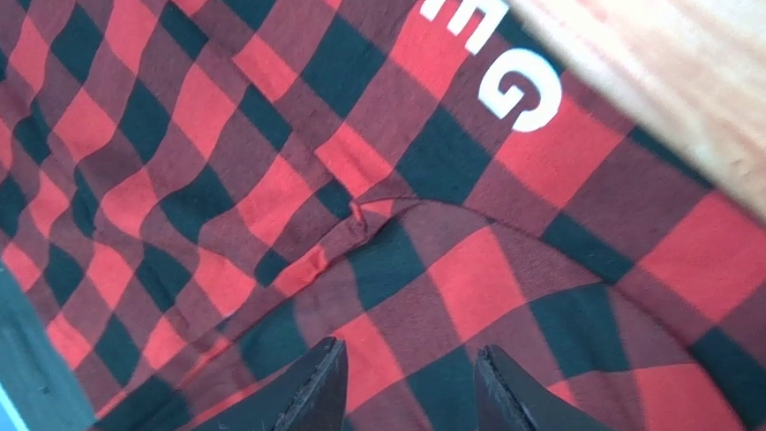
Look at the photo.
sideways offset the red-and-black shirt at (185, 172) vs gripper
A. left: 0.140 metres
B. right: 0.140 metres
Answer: A
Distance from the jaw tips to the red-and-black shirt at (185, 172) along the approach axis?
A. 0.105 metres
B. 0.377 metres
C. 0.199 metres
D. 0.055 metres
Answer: C
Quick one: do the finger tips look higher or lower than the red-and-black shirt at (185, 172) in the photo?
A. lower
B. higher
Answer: A
